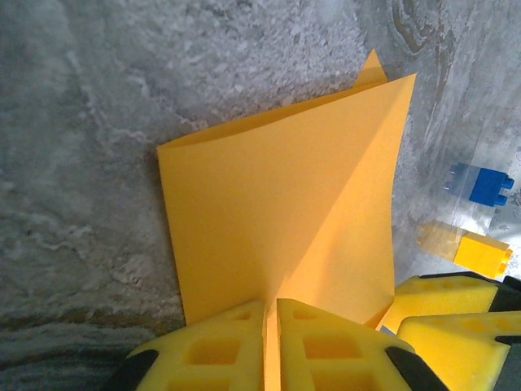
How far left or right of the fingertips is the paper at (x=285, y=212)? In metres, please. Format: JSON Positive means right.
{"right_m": 0.004}

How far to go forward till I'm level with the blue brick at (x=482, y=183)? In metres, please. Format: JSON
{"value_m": 0.196}

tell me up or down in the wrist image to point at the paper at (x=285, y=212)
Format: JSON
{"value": "up"}

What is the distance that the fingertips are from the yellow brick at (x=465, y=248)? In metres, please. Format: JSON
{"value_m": 0.319}

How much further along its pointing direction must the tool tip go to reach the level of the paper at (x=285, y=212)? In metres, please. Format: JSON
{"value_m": 0.006}

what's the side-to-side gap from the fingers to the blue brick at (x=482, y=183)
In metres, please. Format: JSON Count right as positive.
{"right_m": 0.193}

